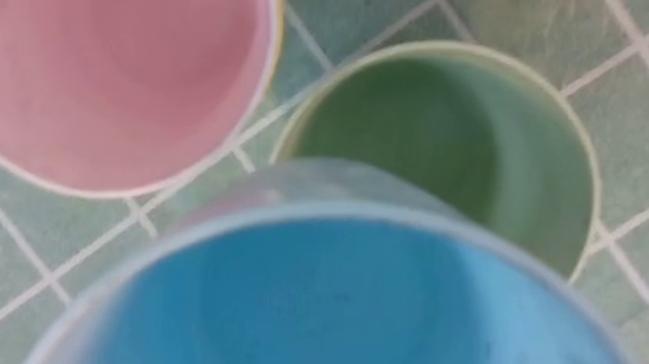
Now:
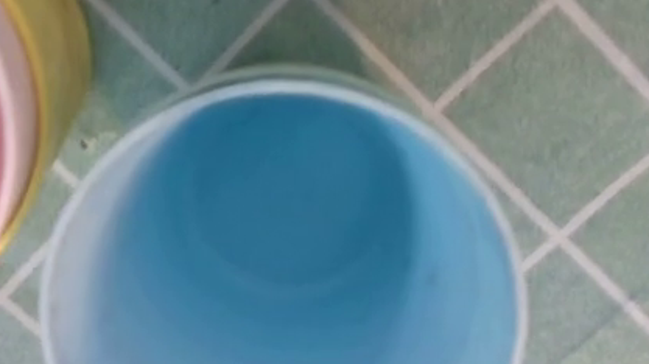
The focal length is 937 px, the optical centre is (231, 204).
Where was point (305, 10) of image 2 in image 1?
[438, 21]
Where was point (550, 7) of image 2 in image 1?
[632, 52]
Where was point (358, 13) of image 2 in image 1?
[480, 31]
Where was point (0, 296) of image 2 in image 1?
[140, 212]
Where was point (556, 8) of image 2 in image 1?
[637, 54]
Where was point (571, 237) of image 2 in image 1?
[618, 241]
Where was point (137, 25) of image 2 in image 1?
[300, 11]
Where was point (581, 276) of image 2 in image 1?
[620, 274]
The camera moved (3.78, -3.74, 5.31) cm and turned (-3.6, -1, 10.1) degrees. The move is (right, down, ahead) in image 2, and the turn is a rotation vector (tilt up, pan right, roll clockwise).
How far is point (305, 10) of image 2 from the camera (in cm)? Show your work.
Match in image 1: (438, 21)
Lens distortion: small
Corrected for the turn = (438, 21) rotated by (3.6, 1, -10.1) degrees = (417, -77)
Parallax in x = 417 - 305 = 112 px
Pixels from centre = 417 - 231 = 186 px
Depth = (focal length × move right - pixels from centre × move ahead) / parallax = (937 × 3.78 - 186 × 5.31) / 112 = (3541.86 - 987.66) / 112 = 2554.2 / 112 = 22.8 cm
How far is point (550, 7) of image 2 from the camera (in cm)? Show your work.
Match in image 1: (632, 52)
Lens distortion: small
Corrected for the turn = (632, 52) rotated by (3.6, 1, -10.1) degrees = (619, -82)
Parallax in y = -82 - 7 = -89 px
Pixels from centre = -82 - 204 = -286 px
Depth = (focal length × move down - pixels from centre × move ahead) / parallax = (937 × (-3.74) - (-286) × 5.31) / (-89) = (-3504.38 - (-1518.66)) / (-89) = -1985.72 / (-89) = 22.3 cm
